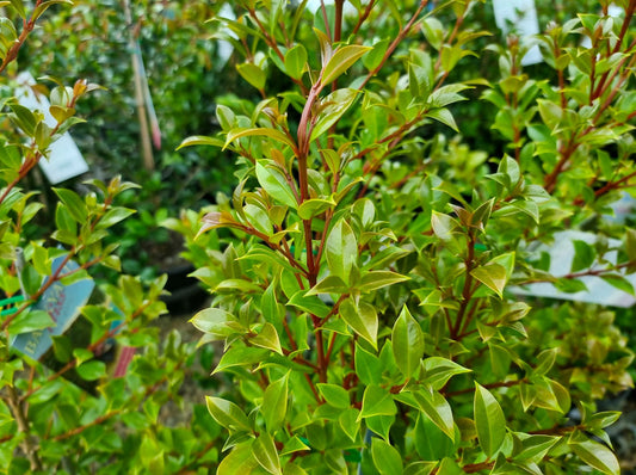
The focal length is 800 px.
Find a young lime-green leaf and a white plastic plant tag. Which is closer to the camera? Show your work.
Young lime-green leaf: pixel (488, 420), depth ≈ 50.3 cm
White plastic plant tag: pixel (60, 148), depth ≈ 79.8 cm
Depths: 50.3 < 79.8
Closer to the camera: young lime-green leaf
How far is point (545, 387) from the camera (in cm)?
56.0
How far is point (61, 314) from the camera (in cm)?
69.3
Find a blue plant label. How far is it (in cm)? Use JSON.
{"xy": [56, 309], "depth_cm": 68.8}
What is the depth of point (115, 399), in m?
0.724
